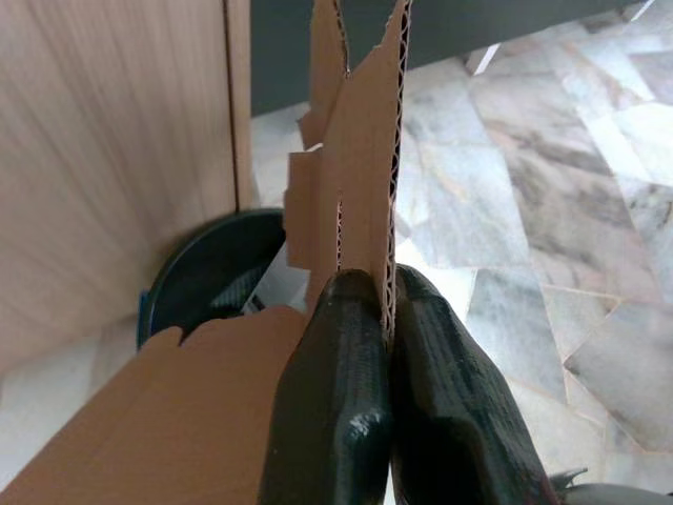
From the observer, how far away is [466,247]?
0.877 m

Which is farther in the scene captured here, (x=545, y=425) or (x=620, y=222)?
(x=620, y=222)

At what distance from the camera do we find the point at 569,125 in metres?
1.084

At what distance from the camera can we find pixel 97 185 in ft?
1.115

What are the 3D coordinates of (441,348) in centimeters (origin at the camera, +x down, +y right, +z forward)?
(1.4, 1.5, 6.3)

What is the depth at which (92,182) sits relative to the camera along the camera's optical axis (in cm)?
33.3

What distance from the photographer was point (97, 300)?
0.513 m

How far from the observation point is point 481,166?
0.969 m

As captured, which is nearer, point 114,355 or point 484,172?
point 114,355

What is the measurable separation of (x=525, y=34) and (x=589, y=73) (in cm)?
48.5

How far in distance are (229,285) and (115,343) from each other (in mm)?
217

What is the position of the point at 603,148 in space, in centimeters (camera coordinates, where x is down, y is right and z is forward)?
(-26.5, 67.2, 107.8)

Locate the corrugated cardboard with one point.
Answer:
[362,200]

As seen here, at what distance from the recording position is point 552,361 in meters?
0.813

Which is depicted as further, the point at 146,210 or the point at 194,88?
the point at 146,210

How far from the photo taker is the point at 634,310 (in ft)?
2.960

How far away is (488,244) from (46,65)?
0.815m

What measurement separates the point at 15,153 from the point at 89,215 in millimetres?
99
